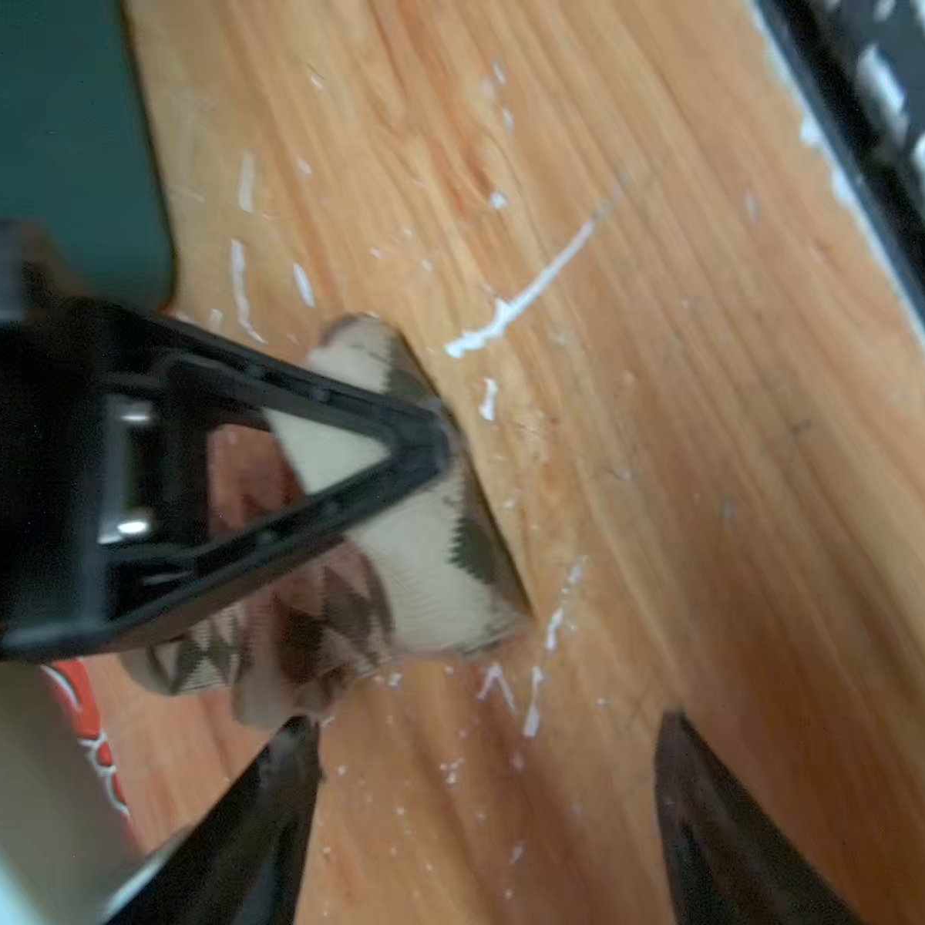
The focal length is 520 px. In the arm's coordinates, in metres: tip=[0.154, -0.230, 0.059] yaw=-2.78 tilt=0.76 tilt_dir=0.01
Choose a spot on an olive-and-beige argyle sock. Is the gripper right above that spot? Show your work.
Olive-and-beige argyle sock: at (429, 561)
Going straight down, the gripper lands at: (595, 634)
Offset right in the picture ≈ -0.033 m
Offset up in the picture ≈ 0.017 m
Picture right, in the arm's axes = (cos(yaw), sin(yaw)) = (cos(-2.78), sin(-2.78)) = (-0.935, -0.354)
Picture up, in the arm's axes = (-sin(yaw), cos(yaw)) = (0.354, -0.935)
Move = offset right * picture right + offset up * picture up = -0.033 * (-0.935, -0.354) + 0.017 * (0.354, -0.935) = (0.037, -0.004) m
New position = tip + move = (0.154, -0.230) + (0.037, -0.004) = (0.191, -0.234) m
Distance to move = sqrt(0.037^2 + (-0.004)^2) = 0.037 m
Lined up (within 0.02 m)? 0.037 >= 0.02, so no
